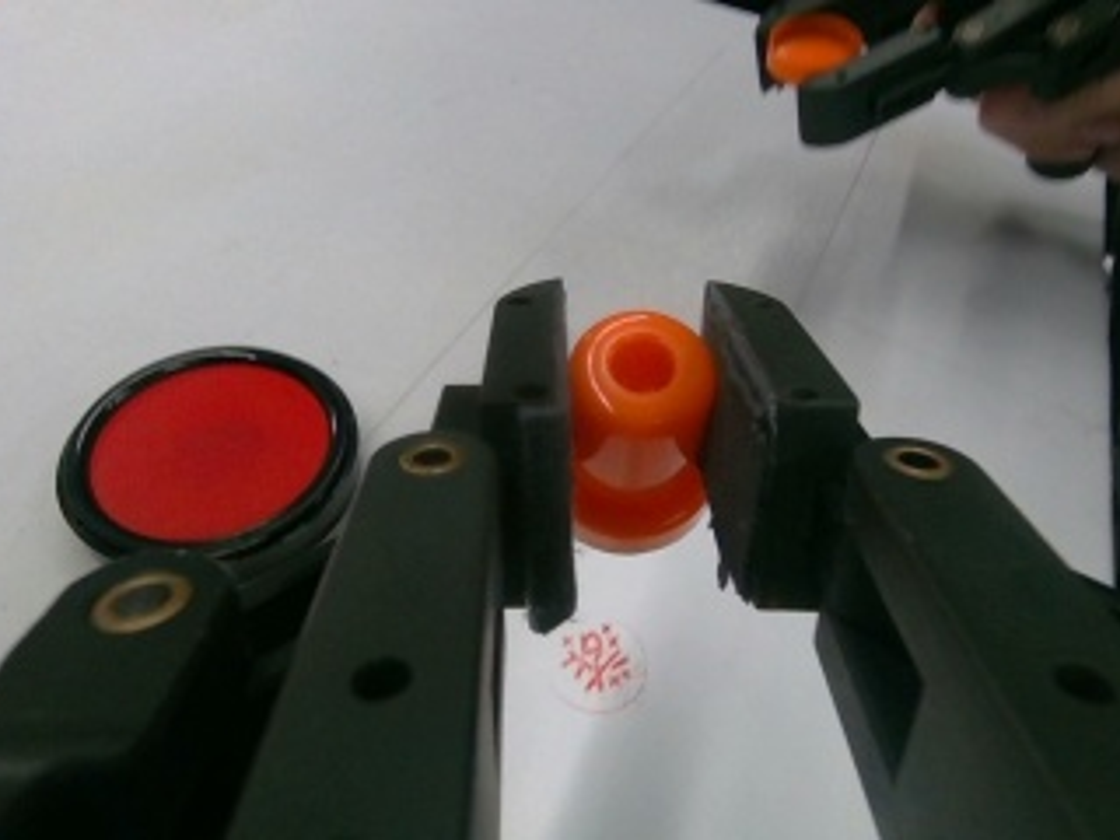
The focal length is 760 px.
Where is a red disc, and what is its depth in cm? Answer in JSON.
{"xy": [211, 446], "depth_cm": 18.6}
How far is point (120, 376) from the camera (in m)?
0.21
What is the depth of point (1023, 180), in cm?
35.4
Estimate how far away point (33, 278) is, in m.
0.23
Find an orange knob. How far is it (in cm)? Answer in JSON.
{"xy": [638, 358], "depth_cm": 9.9}
